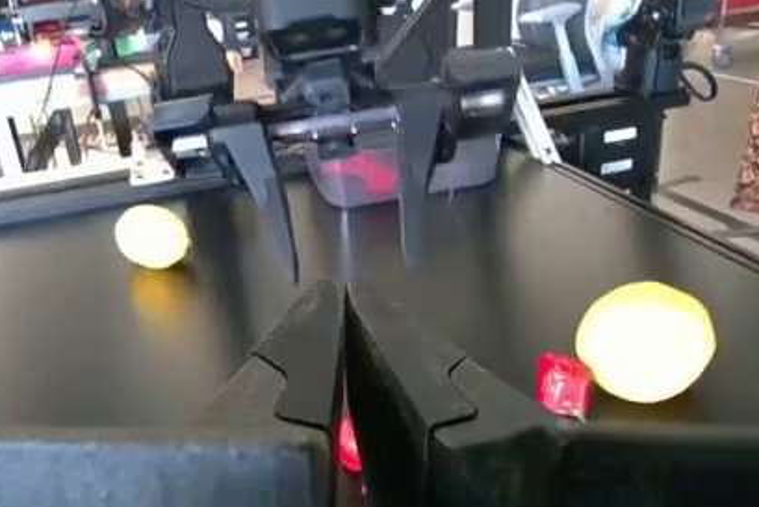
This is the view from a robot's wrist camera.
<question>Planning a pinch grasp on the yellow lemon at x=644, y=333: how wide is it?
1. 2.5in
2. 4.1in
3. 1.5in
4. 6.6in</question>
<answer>1</answer>
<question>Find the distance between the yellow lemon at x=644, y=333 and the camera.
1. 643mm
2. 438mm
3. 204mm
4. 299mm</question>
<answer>4</answer>
